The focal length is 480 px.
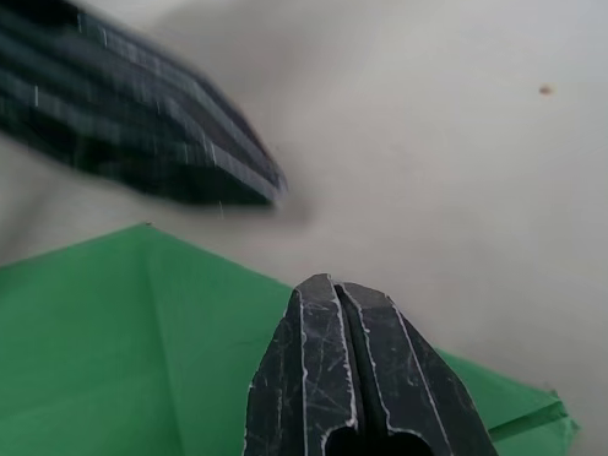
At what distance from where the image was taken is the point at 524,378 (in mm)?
94

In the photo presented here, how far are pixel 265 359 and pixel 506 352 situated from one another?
0.054 m

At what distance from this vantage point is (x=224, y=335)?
3.96 inches

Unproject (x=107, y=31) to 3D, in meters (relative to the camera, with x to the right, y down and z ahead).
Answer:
(-0.043, -0.043, 0.104)

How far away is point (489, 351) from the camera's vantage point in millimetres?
98

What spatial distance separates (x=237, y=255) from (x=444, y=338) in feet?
0.165

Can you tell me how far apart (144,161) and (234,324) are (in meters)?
0.039

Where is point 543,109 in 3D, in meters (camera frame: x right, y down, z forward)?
(0.069, -0.034, 0.138)

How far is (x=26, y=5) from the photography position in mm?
99

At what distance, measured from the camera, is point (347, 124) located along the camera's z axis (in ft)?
0.444

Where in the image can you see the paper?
[58,361]

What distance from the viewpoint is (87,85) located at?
0.095 meters

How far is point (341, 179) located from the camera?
0.408ft

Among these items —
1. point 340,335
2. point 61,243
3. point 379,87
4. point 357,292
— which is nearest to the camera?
point 340,335

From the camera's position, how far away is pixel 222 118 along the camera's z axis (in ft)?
0.346

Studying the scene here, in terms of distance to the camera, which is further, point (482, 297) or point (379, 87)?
point (379, 87)

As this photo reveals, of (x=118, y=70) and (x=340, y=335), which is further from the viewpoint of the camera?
(x=118, y=70)

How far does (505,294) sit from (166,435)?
7.6 centimetres
